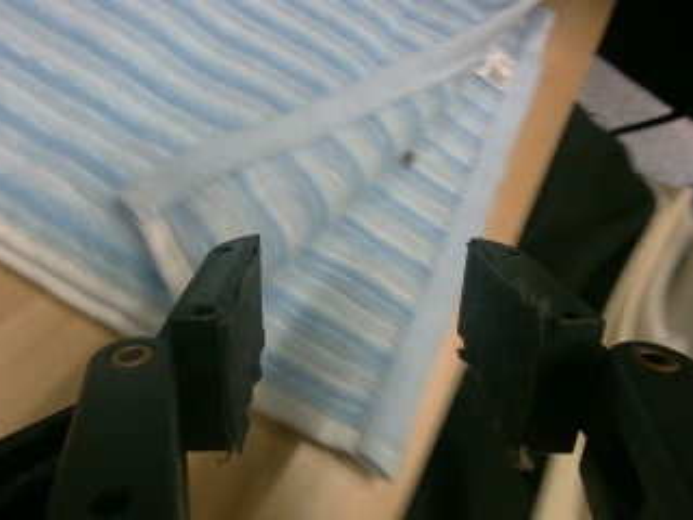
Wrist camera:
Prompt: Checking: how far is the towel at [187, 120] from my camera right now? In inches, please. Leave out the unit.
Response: 6.5

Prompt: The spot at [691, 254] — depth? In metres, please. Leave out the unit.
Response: 0.252

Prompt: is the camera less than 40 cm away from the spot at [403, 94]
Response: Yes

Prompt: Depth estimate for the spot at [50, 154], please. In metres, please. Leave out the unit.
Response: 0.143

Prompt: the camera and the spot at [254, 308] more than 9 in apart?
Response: No

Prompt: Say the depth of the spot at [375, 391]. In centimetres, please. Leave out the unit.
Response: 14.9

